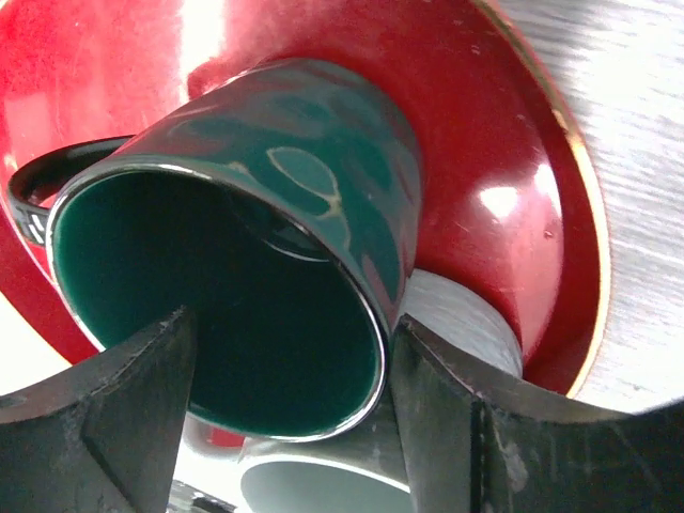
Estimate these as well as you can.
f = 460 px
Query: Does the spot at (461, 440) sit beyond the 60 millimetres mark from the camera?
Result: Yes.
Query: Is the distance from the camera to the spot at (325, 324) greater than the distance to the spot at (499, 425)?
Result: Yes.
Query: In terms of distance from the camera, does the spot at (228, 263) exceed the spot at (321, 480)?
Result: Yes.
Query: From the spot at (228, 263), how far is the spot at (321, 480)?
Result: 81 millimetres.
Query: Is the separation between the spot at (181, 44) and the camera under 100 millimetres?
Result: No.
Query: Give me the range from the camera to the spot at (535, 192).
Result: 156 millimetres.
